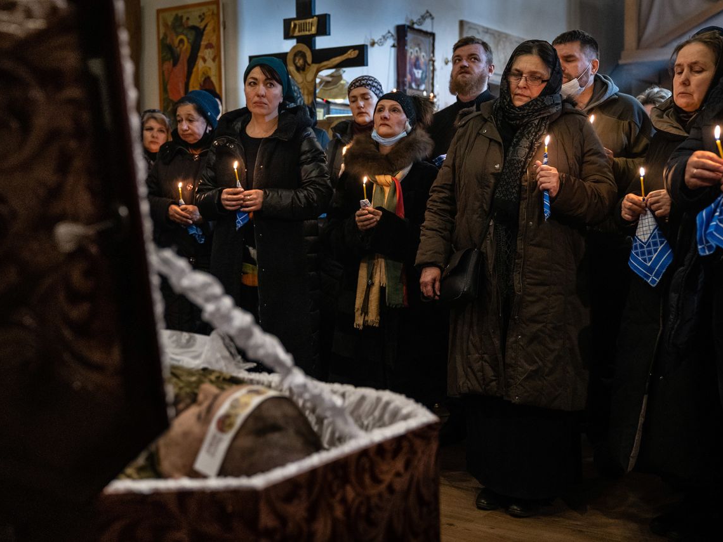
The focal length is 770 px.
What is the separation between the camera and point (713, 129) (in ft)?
7.55

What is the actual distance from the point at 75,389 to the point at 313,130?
3.21 m

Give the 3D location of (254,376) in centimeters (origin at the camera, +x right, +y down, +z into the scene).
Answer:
(-17, 17, 121)

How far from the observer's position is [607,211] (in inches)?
106

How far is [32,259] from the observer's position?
0.70 metres

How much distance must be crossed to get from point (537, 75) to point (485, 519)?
162cm

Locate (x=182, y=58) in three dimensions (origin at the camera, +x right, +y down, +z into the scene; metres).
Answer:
(-1.74, -2.07, 7.46)

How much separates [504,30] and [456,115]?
6620 mm

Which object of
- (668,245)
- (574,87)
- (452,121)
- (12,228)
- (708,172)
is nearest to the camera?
(12,228)

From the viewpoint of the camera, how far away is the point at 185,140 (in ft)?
13.6

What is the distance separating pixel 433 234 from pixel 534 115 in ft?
1.89

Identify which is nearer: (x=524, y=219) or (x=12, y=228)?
(x=12, y=228)

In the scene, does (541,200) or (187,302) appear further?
(187,302)

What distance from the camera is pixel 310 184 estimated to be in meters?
3.52

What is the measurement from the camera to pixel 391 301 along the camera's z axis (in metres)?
3.42

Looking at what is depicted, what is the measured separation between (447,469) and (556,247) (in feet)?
3.93

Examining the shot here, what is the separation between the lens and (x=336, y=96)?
7.61 meters

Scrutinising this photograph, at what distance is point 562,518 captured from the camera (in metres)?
2.80

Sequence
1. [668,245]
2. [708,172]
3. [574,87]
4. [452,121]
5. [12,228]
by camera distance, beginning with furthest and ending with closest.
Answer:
[452,121] > [574,87] > [668,245] > [708,172] > [12,228]

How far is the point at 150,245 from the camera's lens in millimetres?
750

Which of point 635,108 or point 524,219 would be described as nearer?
point 524,219

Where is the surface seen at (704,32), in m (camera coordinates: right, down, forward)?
(1.19, -0.83, 2.64)

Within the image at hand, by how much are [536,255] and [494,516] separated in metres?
0.97
